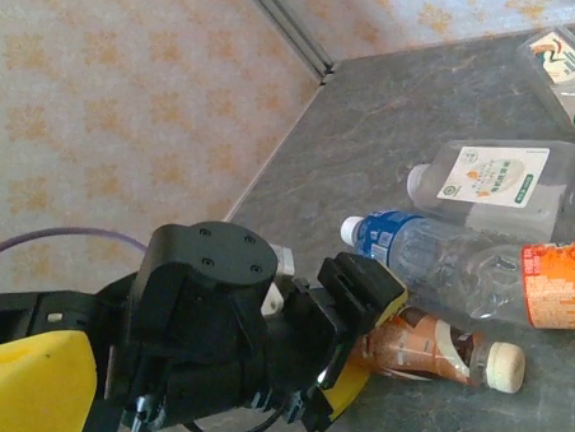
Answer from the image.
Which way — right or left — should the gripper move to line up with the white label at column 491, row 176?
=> Right.
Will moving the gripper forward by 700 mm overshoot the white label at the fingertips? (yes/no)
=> Yes.
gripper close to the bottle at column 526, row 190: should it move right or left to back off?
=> Left.
